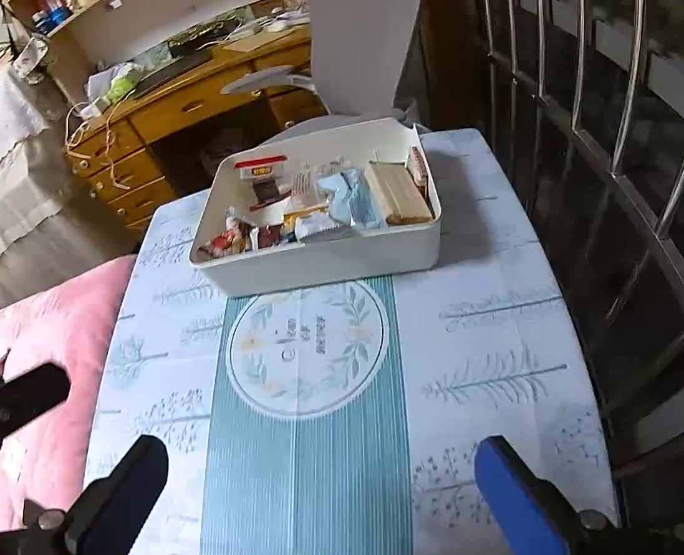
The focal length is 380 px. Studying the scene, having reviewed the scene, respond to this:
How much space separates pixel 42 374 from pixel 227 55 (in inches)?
52.76

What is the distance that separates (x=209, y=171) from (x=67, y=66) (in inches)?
35.33

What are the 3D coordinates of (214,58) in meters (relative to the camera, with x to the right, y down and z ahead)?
(-0.442, -0.814, 1.169)

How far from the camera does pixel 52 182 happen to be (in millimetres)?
1244

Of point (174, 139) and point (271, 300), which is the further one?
point (174, 139)

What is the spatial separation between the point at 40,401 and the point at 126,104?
1466mm

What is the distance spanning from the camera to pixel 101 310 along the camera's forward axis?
79.6 centimetres

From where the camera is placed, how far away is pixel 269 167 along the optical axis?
605 millimetres

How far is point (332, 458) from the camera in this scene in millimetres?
362

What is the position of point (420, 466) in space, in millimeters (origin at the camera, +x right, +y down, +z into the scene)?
(80, 183, 336)

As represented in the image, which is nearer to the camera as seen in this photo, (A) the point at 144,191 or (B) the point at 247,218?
(B) the point at 247,218

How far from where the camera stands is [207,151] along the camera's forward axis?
1717 mm

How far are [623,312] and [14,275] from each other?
2.351m

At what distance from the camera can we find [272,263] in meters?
0.461

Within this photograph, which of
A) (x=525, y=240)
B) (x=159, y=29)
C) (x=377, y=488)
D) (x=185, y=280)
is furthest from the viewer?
(x=159, y=29)

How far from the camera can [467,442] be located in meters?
0.340

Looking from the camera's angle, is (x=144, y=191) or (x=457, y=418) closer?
(x=457, y=418)

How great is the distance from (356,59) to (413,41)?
21.4 cm

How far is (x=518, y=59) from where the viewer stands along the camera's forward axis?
62.4cm

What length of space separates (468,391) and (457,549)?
0.535 feet

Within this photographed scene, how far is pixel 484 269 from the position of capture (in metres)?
0.460

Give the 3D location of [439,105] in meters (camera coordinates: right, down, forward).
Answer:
(0.286, -0.507, 1.011)

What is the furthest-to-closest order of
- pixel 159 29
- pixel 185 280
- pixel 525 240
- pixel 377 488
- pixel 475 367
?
pixel 159 29
pixel 185 280
pixel 525 240
pixel 475 367
pixel 377 488
